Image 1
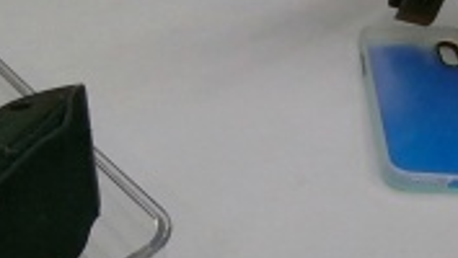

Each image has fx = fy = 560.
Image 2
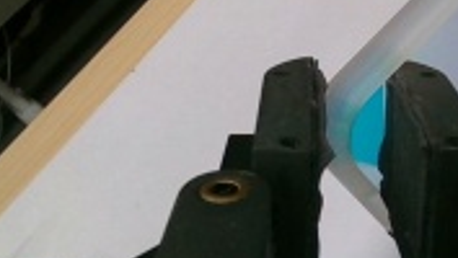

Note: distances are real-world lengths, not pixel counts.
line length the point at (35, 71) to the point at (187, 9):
1509 millimeters.
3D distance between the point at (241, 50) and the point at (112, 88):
137 millimeters.
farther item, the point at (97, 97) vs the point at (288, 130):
The point at (97, 97).
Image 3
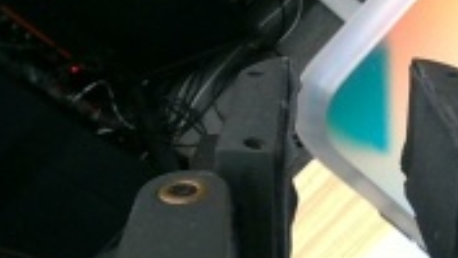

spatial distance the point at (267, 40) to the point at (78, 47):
544 millimeters.
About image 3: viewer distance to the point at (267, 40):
1634 millimeters.
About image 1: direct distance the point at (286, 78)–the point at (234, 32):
62 millimeters.
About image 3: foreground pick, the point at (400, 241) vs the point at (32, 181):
The point at (400, 241).
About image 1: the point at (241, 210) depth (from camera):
261 millimeters.
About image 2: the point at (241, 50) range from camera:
404 millimeters.
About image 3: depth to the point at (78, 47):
1694 millimeters.
